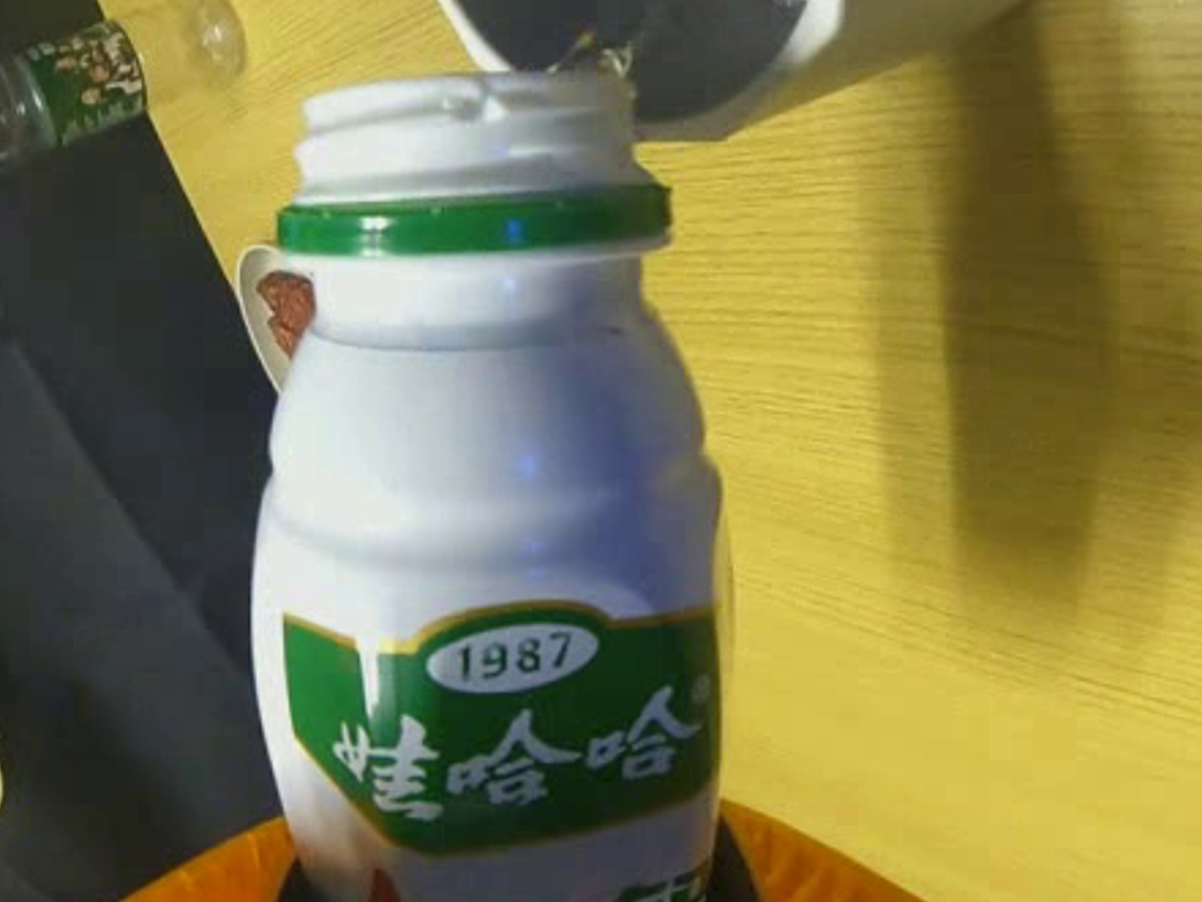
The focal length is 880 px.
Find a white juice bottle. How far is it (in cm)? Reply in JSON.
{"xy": [491, 701], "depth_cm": 8.3}
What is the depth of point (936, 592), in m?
0.278
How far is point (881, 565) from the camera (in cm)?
29.1
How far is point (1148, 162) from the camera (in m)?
0.156
